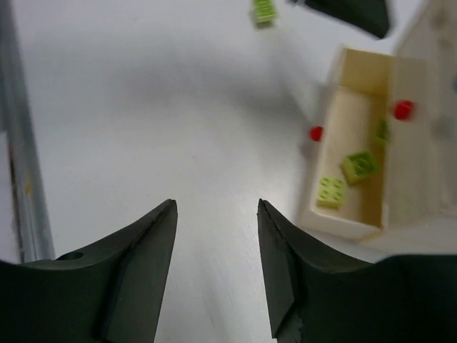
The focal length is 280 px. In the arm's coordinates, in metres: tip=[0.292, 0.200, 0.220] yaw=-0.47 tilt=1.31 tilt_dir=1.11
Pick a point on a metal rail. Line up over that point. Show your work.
Metal rail: at (18, 143)
Spot straight below the gripper: (228, 259)
Error right in the picture: about -0.321 m
Error up in the picture: about 0.167 m
Picture right, in the arm's axes = (cos(yaw), sin(yaw)) = (cos(-0.47), sin(-0.47)) = (0.892, -0.453)
Picture up, in the arm's axes = (-sin(yaw), cos(yaw)) = (0.453, 0.892)
Move = error right * picture right + error up * picture up = -0.321 * (0.892, -0.453) + 0.167 * (0.453, 0.892) = (-0.211, 0.294) m
Target = tip + move = (0.292, 0.200) + (-0.211, 0.294) = (0.081, 0.494) m
Length of the move = sqrt((-0.211)^2 + 0.294^2) = 0.362 m
Lined up already (within 0.02 m)? 0.362 >= 0.02, so no
